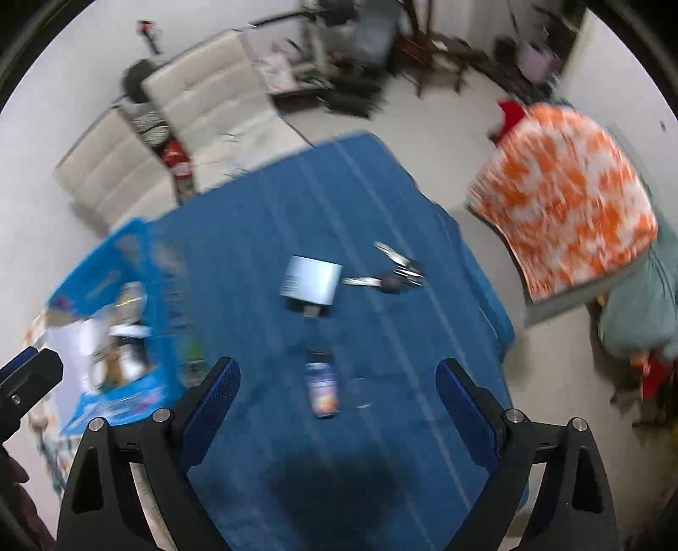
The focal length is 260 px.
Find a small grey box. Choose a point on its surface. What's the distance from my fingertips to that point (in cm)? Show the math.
Where the fingertips would meet: at (338, 358), depth ≈ 12.9 cm
Small grey box: at (312, 280), depth ≈ 30.7 cm
Ahead = object depth - fingertip depth = 30.7 - 12.9 = 17.8 cm
Right of the fingertips ≈ -3.0 cm
Down from the fingertips ≈ -4.4 cm
Straight-line distance = √(ahead² + right² + down²) = √(17.8² + (-3.0)² + (-4.4)²) = 18.6 cm
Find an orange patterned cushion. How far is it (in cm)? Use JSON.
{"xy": [551, 217], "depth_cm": 46.0}
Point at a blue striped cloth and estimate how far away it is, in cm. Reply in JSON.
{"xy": [382, 475], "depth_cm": 26.0}
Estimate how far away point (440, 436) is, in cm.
27.2
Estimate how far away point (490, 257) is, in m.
0.631
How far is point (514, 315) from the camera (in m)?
0.581
